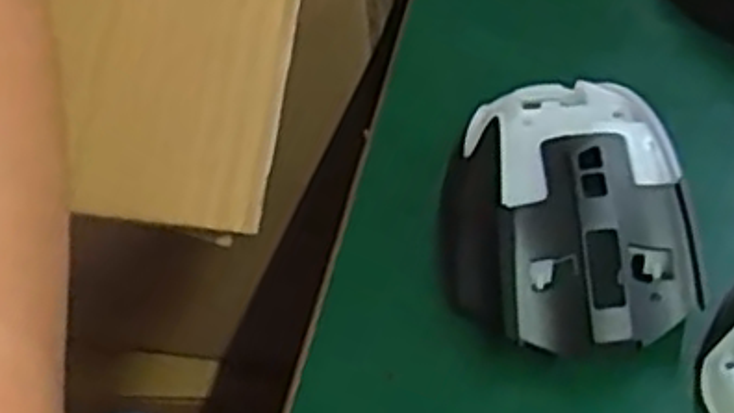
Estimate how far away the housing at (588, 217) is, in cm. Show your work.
Endpoints: (578, 80), (576, 355)
Real span: about 8.3 cm
Span in the image = sqrt((578 - 576)^2 + (355 - 80)^2) = 275 px
Focal length: about 1050 px
Depth = focal length * real span / span in the image = 1050 * 8.3 / 275 = 31.7 cm
